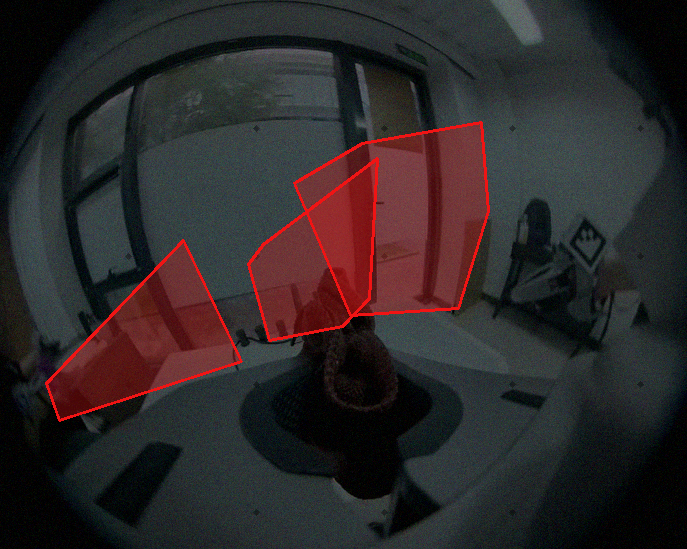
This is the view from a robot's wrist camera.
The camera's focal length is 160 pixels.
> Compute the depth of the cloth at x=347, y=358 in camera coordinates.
9 centimeters
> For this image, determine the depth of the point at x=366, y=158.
105 centimeters
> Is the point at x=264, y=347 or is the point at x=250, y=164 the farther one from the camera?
the point at x=250, y=164
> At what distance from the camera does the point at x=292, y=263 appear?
114 centimeters
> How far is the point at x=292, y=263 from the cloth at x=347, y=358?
113 centimeters
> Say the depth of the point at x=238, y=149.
77 centimeters
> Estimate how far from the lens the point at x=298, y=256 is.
115 centimeters
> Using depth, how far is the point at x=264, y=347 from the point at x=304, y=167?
112 centimeters
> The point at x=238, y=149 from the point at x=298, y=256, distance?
84 centimeters
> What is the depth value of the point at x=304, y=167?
97 centimeters
